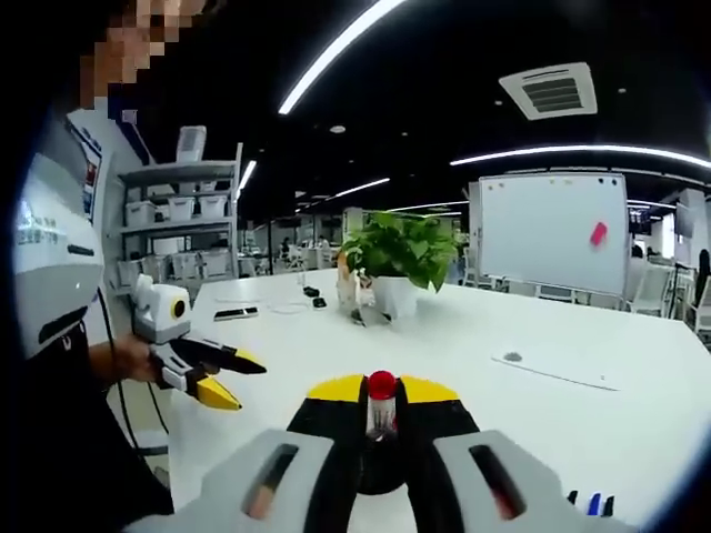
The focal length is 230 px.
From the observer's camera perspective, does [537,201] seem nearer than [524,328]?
No

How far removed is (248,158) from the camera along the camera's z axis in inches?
148.11

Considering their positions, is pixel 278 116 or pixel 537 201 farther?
pixel 278 116

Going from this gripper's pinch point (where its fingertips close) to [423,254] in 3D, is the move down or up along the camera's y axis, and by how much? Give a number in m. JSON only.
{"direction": "up", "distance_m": 0.101}

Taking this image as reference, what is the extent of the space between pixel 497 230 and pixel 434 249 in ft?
2.664

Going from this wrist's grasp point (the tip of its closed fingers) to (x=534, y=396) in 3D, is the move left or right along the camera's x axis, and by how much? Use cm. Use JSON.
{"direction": "right", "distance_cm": 25.5}

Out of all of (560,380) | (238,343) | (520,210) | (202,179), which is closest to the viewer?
(560,380)

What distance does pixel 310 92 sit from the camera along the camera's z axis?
2156 mm

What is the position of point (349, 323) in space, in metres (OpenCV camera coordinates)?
(-0.070, 0.160, 0.691)

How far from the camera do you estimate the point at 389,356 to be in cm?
47.8

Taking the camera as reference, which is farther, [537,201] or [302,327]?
[537,201]

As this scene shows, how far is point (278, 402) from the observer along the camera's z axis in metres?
0.310

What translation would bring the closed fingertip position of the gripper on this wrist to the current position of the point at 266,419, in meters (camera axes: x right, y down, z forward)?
(-0.166, 0.161, 0.137)

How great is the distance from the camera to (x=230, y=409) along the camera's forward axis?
0.180m

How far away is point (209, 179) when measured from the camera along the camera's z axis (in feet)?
7.286

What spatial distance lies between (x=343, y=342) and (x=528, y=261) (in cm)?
109.3

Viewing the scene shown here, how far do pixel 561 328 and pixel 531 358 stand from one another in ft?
0.797

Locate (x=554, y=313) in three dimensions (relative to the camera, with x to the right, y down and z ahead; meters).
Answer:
(0.645, 0.153, 0.635)

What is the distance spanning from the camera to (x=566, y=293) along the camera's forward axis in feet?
5.500

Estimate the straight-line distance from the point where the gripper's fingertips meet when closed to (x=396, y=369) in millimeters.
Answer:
333

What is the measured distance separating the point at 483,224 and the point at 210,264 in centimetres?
246.7

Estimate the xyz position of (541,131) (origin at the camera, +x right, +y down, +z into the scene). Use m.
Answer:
(2.490, -2.051, 2.313)

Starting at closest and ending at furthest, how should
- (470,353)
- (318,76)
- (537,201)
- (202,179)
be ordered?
(470,353)
(537,201)
(318,76)
(202,179)

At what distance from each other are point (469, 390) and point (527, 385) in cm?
11.1

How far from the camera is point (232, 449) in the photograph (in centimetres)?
19.1

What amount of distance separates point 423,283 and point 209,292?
3.907 feet

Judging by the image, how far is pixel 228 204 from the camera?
2075 mm
